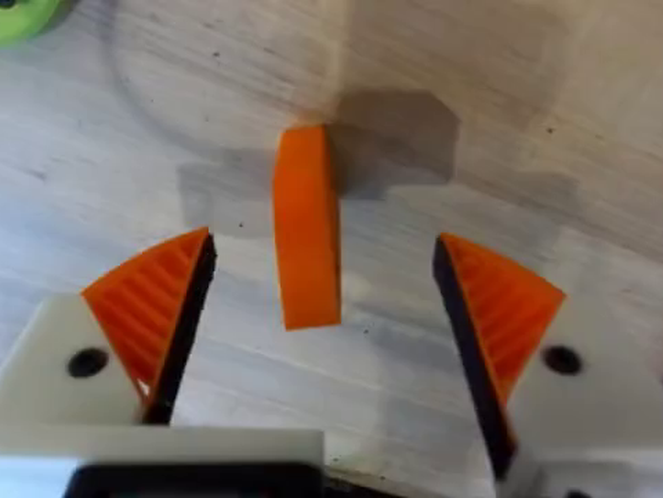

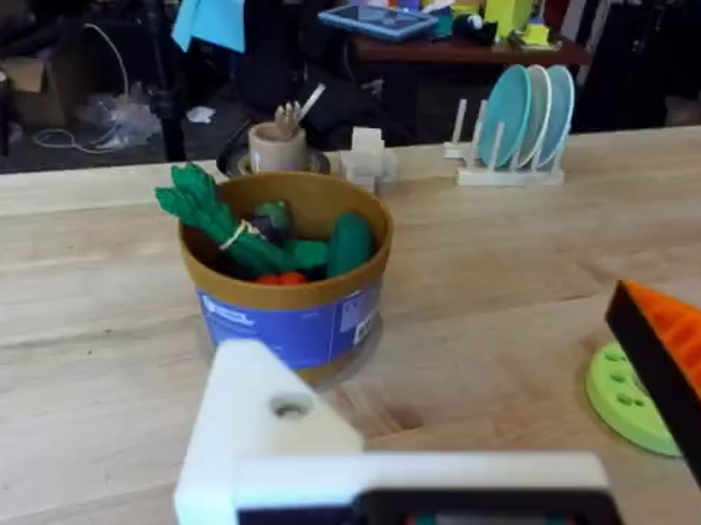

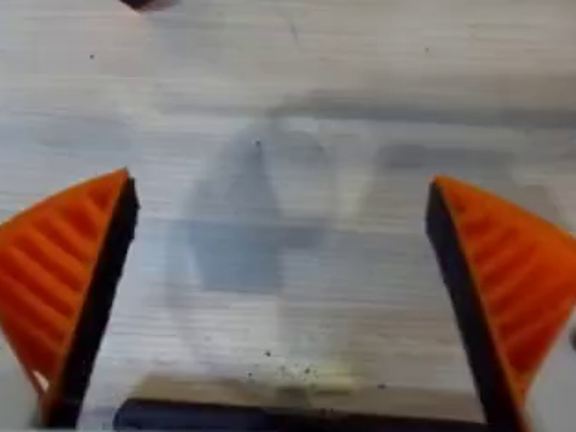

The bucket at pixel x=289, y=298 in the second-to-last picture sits 12 in from the camera.
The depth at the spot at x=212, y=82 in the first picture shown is 8 in.
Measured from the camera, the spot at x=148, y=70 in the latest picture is 13 in away.
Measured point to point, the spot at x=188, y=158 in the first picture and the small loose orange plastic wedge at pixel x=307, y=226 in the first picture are 4 in apart.
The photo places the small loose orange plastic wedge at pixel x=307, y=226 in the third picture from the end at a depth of 7 in.
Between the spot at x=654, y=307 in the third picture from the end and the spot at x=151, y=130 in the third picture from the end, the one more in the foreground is the spot at x=151, y=130 in the third picture from the end.
